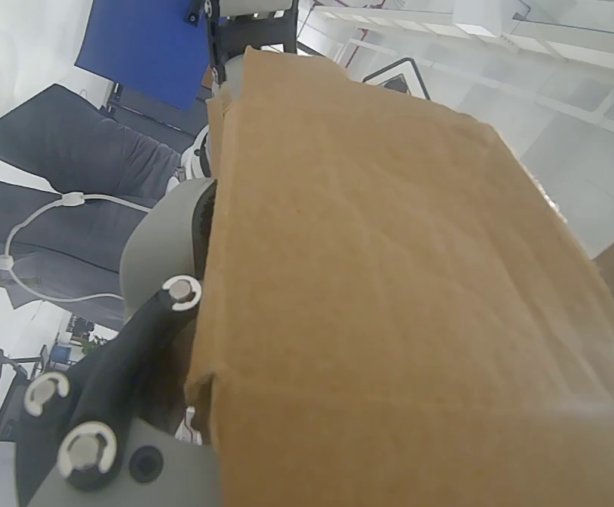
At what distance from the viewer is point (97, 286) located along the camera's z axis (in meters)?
0.631

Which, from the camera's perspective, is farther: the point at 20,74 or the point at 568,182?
the point at 568,182

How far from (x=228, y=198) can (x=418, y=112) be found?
71mm

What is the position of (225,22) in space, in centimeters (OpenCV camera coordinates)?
(-3.9, -11.6, 16.6)

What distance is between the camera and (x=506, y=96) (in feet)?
19.203

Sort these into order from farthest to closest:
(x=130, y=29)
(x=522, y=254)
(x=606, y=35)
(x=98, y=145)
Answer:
1. (x=606, y=35)
2. (x=98, y=145)
3. (x=130, y=29)
4. (x=522, y=254)

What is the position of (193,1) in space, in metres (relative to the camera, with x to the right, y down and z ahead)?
(-0.161, -0.373, 0.474)

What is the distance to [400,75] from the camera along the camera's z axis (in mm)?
234

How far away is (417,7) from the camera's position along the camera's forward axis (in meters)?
6.456

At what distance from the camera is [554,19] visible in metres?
5.262

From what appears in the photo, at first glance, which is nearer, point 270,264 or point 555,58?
point 270,264

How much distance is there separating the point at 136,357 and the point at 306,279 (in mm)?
38

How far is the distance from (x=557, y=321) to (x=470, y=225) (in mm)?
26

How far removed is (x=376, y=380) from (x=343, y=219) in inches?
1.39

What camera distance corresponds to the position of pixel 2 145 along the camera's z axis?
1.934 ft

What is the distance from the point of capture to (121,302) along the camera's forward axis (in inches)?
25.88

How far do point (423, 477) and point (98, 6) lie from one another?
1.928ft

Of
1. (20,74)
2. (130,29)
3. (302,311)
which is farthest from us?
(130,29)

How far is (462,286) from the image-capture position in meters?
0.083

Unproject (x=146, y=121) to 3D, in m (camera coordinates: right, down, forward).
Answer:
(-1.623, -1.351, 3.380)

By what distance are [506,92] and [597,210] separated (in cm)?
212.5

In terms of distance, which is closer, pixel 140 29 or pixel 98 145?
pixel 140 29

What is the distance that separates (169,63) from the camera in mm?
520
